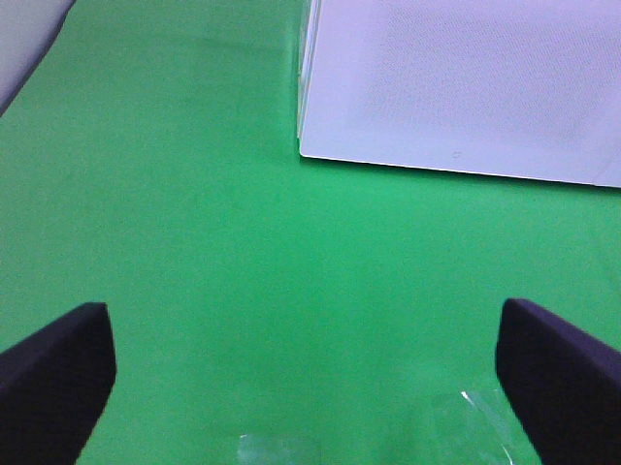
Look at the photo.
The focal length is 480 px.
Of the surface at [280, 25] and the microwave @ [467, 87], which sits deeper in the scene?
surface at [280, 25]

Of the surface at [396, 51] and the surface at [141, 168], which sits deeper in the scene?
surface at [141, 168]

Of the surface at [336, 59] and the surface at [268, 84], which sits deeper in the scene?
surface at [268, 84]

How far back from the lens is the surface at [273, 265]? Measure in cm. No need to be exact. Leave out the unit.
44

does the camera sit more than 29 cm from the surface at [571, 63]
Yes.

